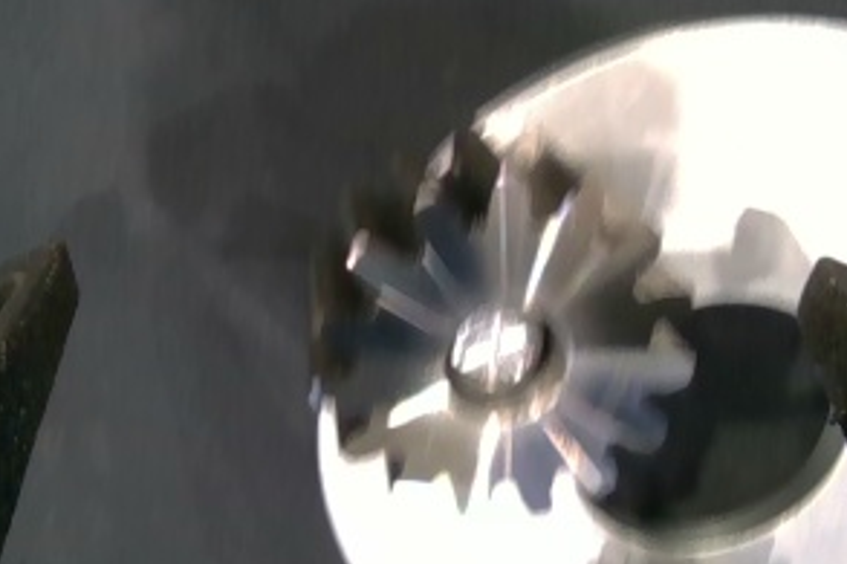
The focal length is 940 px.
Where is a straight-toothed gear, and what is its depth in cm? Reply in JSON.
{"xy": [498, 351], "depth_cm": 12.2}
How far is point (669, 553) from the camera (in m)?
0.174
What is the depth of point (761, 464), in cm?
17.3
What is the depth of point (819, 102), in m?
0.140
